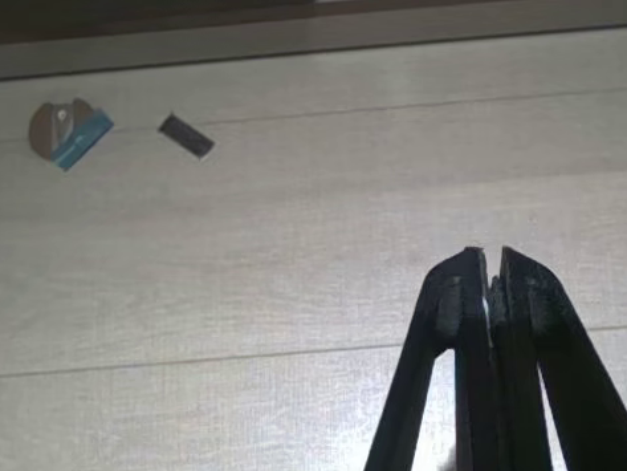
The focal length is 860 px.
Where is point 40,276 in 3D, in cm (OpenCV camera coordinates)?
(-21.5, 3.4, 71.6)

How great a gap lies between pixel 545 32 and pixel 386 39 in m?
0.132

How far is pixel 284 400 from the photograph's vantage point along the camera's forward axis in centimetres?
65.6

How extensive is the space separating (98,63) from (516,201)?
0.360m

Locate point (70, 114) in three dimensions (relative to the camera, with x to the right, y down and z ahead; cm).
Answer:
(-19.8, -9.8, 75.5)

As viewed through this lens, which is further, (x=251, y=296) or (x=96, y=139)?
(x=96, y=139)

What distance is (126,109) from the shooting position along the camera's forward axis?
752 millimetres

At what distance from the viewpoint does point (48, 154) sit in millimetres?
747

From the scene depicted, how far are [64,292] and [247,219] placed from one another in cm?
15.6

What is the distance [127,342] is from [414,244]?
236 millimetres

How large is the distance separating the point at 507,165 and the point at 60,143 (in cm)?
36.7

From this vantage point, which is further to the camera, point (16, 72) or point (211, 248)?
point (16, 72)

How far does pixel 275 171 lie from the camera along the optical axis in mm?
716

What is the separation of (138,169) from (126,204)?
0.032 m

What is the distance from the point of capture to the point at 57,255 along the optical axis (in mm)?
720

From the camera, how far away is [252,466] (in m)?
0.643

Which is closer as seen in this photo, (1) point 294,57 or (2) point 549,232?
(2) point 549,232

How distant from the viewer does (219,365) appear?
0.672 meters

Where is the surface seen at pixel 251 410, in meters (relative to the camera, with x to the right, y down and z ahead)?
(-0.046, 0.134, 0.657)

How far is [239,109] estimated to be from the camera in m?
0.738

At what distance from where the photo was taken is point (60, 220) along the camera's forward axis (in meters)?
0.729
